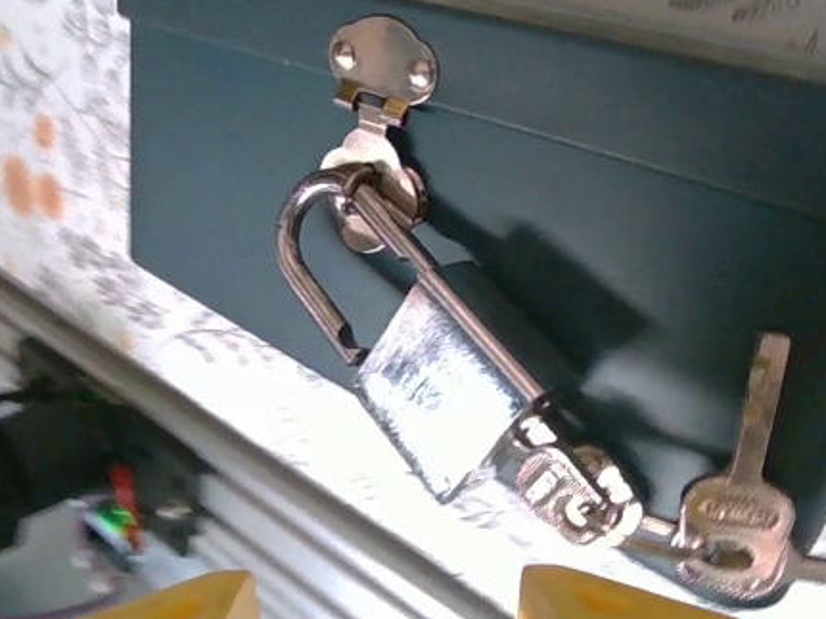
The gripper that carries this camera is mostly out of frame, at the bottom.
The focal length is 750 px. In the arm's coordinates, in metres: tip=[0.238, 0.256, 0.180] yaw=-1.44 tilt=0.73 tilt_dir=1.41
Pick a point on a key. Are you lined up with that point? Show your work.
Key: pixel (577, 493)
Spot straight below the gripper: (522, 503)
Gap right in the picture ≈ 0.009 m
Gap up in the picture ≈ 0.004 m
Picture right, in the arm's axes = (cos(yaw), sin(yaw)) = (cos(-1.44), sin(-1.44)) = (0.130, -0.991)
Picture up, in the arm's axes = (-sin(yaw), cos(yaw)) = (0.991, 0.130)
Move = gap right * picture right + gap up * picture up = 0.009 * (0.130, -0.991) + 0.004 * (0.991, 0.130) = (0.005, -0.008) m
Target = tip + move = (0.238, 0.256) + (0.005, -0.008) = (0.243, 0.248) m
Distance to move = sqrt(0.005^2 + (-0.008)^2) = 0.009 m
Lined up (within 0.02 m)? 0.009 < 0.02, so yes
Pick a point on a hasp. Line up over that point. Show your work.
Hasp: pixel (376, 64)
Spot straight below the gripper: (522, 503)
Gap right in the picture ≈ -0.032 m
Gap up in the picture ≈ 0.068 m
Picture right, in the arm's axes = (cos(yaw), sin(yaw)) = (cos(-1.44), sin(-1.44)) = (0.130, -0.991)
Picture up, in the arm's axes = (-sin(yaw), cos(yaw)) = (0.991, 0.130)
Move = gap right * picture right + gap up * picture up = -0.032 * (0.130, -0.991) + 0.068 * (0.991, 0.130) = (0.063, 0.041) m
Target = tip + move = (0.238, 0.256) + (0.063, 0.041) = (0.301, 0.297) m
Distance to move = sqrt(0.063^2 + 0.041^2) = 0.075 m
Lined up to begin with (within 0.02 m)? 0.075 >= 0.02, so no
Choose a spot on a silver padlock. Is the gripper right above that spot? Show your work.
Silver padlock: pixel (445, 386)
Spot straight below the gripper: (522, 503)
Gap right in the picture ≈ -0.010 m
Gap up in the picture ≈ 0.019 m
Picture right, in the arm's axes = (cos(yaw), sin(yaw)) = (cos(-1.44), sin(-1.44)) = (0.130, -0.991)
Picture up, in the arm's axes = (-sin(yaw), cos(yaw)) = (0.991, 0.130)
Move = gap right * picture right + gap up * picture up = -0.010 * (0.130, -0.991) + 0.019 * (0.991, 0.130) = (0.018, 0.012) m
Target = tip + move = (0.238, 0.256) + (0.018, 0.012) = (0.256, 0.268) m
Distance to move = sqrt(0.018^2 + 0.012^2) = 0.022 m
Lined up (within 0.02 m)? 0.022 >= 0.02, so no
